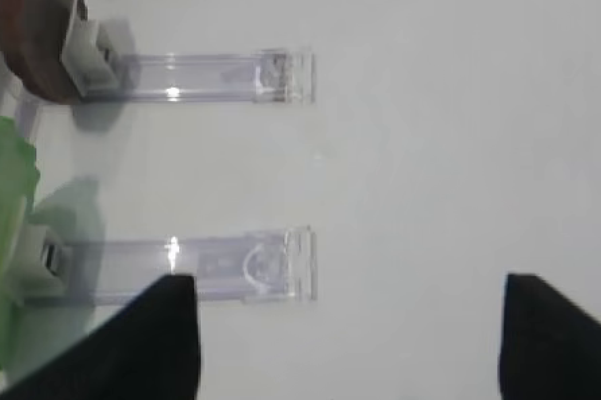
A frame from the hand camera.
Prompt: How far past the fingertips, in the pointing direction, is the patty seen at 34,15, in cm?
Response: 23.9

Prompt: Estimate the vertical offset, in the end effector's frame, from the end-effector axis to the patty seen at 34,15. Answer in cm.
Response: up: 2.3

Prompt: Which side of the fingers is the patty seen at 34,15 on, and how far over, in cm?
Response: left: 15.8

